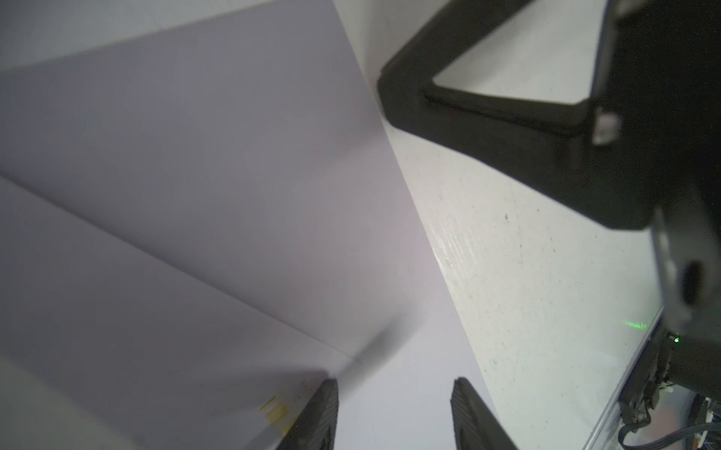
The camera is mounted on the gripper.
In the real scene, the surface at (184, 182) and the surface at (525, 384) are separated by 234 millimetres, point to point.
The depth of the surface at (384, 356) is 115 millimetres.
Out of the surface at (558, 255) and the surface at (162, 281), the one further from the camera is the surface at (558, 255).
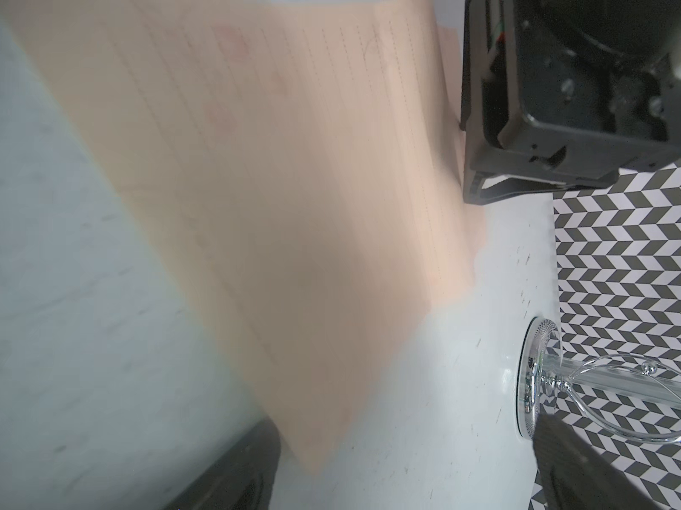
In the real scene, the surface at (131, 337) and the surface at (142, 389) are separated by 13 millimetres, point to point.
The depth of the surface at (533, 104) is 78 millimetres.
Out of the surface at (415, 366) and the surface at (131, 337), the one further from the camera is the surface at (415, 366).
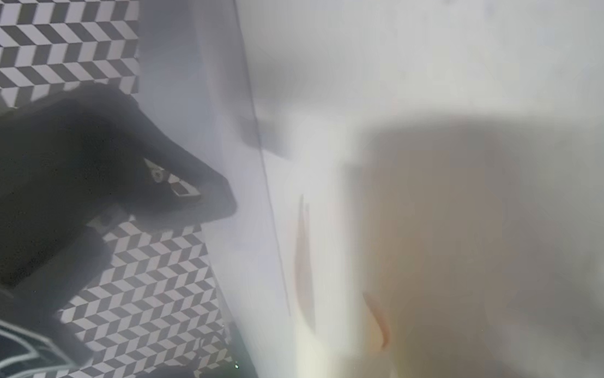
In the real scene, the surface at (1, 22) and the surface at (37, 59) are separated by 50 millimetres, point to point.
The depth of the surface at (404, 102) is 59 millimetres.
Out of the surface at (37, 59) and the surface at (388, 95), the one further from the camera is the surface at (37, 59).
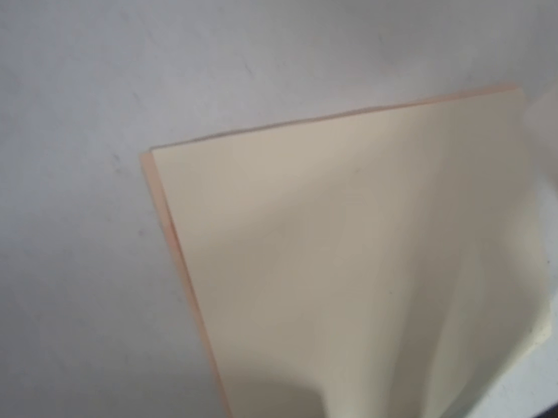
In the real scene, the surface at (63, 299) and the surface at (345, 56) are separated by 90 millimetres, point to point.
The depth of the surface at (256, 191) is 87 millimetres.
Out of the surface at (63, 299) and the surface at (543, 25), the one further from the camera is the surface at (543, 25).
